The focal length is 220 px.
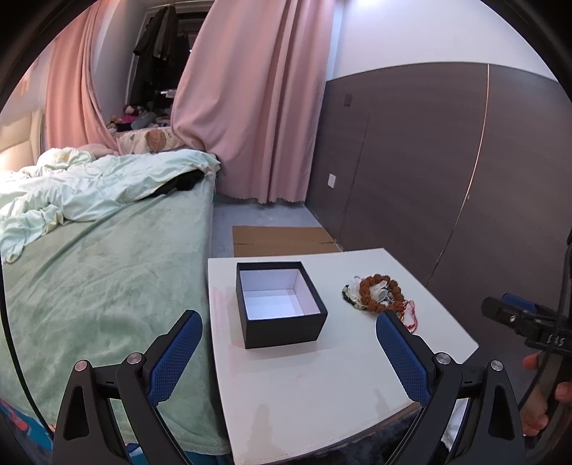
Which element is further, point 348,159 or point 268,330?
point 348,159

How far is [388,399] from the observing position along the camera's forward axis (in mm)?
208

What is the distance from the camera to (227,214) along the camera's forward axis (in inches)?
63.94

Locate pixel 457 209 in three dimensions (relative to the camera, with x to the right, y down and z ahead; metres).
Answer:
(0.603, -0.140, 0.600)

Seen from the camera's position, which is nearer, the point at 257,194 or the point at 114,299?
the point at 114,299

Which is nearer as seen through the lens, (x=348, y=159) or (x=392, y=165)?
(x=392, y=165)

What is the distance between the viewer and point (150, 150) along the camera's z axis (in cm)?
138.0

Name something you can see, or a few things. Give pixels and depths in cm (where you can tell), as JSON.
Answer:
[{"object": "square black cardboard box", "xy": [281, 306], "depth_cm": 33.7}, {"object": "bedspread", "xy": [89, 268]}]

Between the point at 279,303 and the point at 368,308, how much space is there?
148 millimetres

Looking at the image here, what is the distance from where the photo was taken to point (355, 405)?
0.669ft

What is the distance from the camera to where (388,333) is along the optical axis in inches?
3.59

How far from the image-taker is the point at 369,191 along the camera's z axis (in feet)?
3.622

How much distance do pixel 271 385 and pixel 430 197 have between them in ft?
2.784

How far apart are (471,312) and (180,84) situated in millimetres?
2038

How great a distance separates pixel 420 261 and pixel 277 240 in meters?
0.865

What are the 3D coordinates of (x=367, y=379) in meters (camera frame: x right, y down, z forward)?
(0.105, 0.170, 0.237)

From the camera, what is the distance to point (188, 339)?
3.51 inches

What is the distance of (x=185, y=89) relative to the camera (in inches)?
43.94
